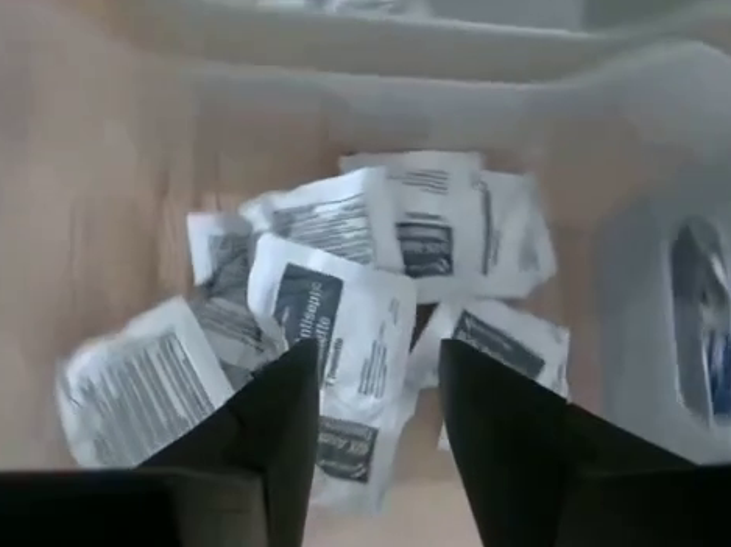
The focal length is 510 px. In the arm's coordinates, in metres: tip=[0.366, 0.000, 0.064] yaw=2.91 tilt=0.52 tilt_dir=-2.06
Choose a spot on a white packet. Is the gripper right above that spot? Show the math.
White packet: pixel (340, 303)
Where the gripper would land: (345, 354)
Offset right in the picture ≈ -0.002 m
Offset up in the picture ≈ 0.017 m
Picture right, in the arm's axes = (cos(yaw), sin(yaw)) = (cos(2.91), sin(2.91)) = (-0.973, 0.230)
Picture up, in the arm's axes = (-sin(yaw), cos(yaw)) = (-0.230, -0.973)
Move = offset right * picture right + offset up * picture up = -0.002 * (-0.973, 0.230) + 0.017 * (-0.230, -0.973) = (-0.002, -0.017) m
Target = tip + move = (0.366, 0.000) + (-0.002, -0.017) = (0.364, -0.017) m
Length of the move = sqrt((-0.002)^2 + (-0.017)^2) = 0.017 m
Lined up (within 0.02 m)? 0.017 < 0.02, so yes
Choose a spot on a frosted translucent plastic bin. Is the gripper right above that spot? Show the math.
Frosted translucent plastic bin: pixel (53, 139)
Where the gripper would land: (345, 354)
Offset right in the picture ≈ -0.099 m
Offset up in the picture ≈ 0.071 m
Picture right, in the arm's axes = (cos(yaw), sin(yaw)) = (cos(2.91), sin(2.91)) = (-0.973, 0.230)
Picture up, in the arm's axes = (-sin(yaw), cos(yaw)) = (-0.230, -0.973)
Move = offset right * picture right + offset up * picture up = -0.099 * (-0.973, 0.230) + 0.071 * (-0.230, -0.973) = (0.080, -0.092) m
Target = tip + move = (0.366, 0.000) + (0.080, -0.092) = (0.446, -0.092) m
Length of the move = sqrt(0.080^2 + (-0.092)^2) = 0.122 m
Lined up (within 0.02 m)? 0.122 >= 0.02, so no
